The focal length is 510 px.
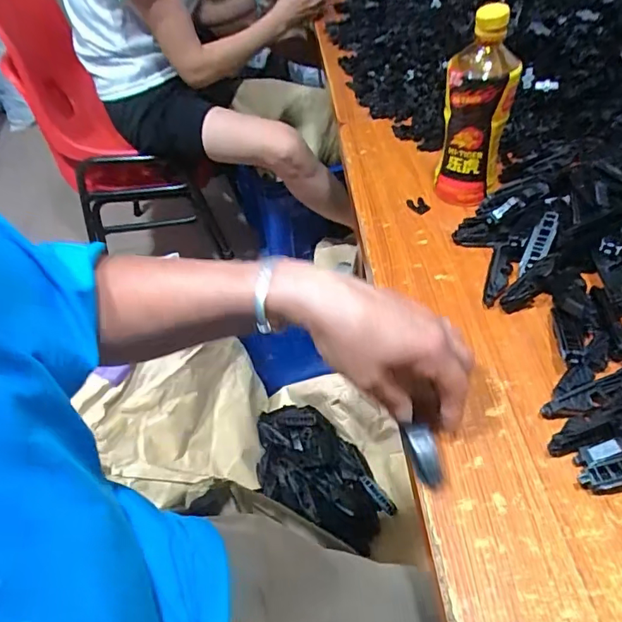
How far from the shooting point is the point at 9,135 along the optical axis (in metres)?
2.31

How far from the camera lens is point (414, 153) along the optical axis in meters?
0.69

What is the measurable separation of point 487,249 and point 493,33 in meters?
0.21

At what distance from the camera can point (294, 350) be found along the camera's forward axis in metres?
0.97

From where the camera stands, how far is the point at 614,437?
37.1 centimetres

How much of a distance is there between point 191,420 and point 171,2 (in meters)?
0.71

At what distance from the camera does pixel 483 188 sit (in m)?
0.58

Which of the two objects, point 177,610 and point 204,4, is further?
point 204,4

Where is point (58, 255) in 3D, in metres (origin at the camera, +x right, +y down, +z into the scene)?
(-0.178, -0.039, 0.358)

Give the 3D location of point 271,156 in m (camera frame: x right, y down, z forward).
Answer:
(-0.076, -0.297, 0.977)

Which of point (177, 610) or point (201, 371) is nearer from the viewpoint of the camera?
point (177, 610)

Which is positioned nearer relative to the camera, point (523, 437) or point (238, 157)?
point (523, 437)

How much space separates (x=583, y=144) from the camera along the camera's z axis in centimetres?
63.7

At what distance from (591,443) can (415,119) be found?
0.51 metres

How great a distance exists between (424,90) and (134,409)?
0.65 m

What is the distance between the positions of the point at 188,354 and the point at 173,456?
16.6 cm

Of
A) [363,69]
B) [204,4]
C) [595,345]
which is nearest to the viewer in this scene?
[595,345]

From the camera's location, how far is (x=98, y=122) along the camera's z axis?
120.9 cm

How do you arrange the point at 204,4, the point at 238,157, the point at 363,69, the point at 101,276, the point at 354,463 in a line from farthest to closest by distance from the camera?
the point at 204,4 → the point at 238,157 → the point at 354,463 → the point at 363,69 → the point at 101,276

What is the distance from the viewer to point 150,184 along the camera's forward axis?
3.973ft

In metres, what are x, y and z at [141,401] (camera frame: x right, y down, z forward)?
(-0.266, 0.143, 0.801)

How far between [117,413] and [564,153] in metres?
0.72

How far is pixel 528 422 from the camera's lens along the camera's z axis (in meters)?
0.41
